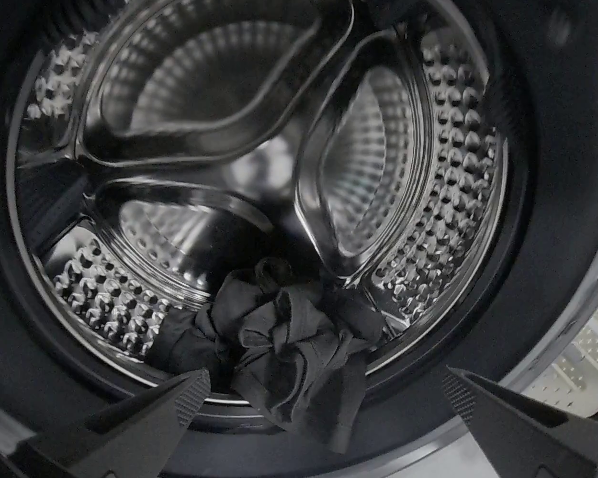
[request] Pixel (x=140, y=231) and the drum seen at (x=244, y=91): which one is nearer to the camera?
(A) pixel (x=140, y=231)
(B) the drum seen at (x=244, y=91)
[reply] B
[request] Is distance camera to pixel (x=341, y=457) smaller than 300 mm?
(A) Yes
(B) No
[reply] A
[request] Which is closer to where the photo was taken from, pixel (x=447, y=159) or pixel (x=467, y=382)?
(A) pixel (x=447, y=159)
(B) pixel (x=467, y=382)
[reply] B
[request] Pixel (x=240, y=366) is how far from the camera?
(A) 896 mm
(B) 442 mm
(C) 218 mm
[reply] C
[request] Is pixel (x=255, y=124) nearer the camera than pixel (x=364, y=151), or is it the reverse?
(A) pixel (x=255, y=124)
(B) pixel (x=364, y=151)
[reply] A
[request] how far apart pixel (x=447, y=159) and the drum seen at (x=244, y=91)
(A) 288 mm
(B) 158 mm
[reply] A
